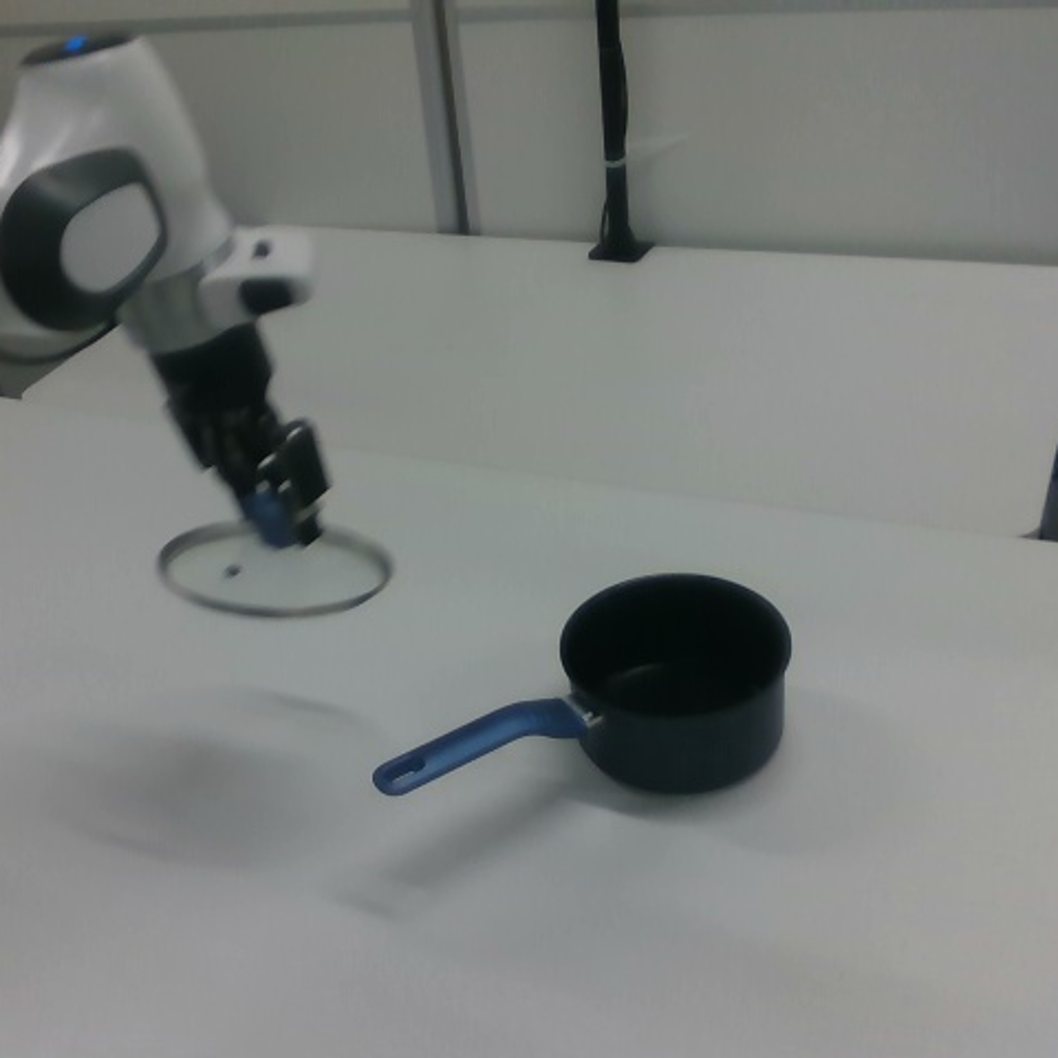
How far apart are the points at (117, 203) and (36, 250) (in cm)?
5.5
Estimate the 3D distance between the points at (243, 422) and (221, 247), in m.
0.120
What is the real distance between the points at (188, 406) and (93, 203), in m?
0.179
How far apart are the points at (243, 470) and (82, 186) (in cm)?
29.3
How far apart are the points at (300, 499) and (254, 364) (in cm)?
9.5
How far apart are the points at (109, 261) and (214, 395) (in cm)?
14.5
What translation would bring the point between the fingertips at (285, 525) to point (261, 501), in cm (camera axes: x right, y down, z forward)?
-2.0, -1.8, 1.8
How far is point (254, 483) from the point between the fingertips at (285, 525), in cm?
4.0
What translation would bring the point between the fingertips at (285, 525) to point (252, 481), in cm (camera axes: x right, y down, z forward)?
-2.5, -3.2, 0.7
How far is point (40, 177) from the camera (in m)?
0.713
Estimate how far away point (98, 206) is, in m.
0.722
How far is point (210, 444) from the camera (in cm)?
92.9
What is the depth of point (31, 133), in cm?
72.7
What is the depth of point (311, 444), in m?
0.880
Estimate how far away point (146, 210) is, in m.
0.752
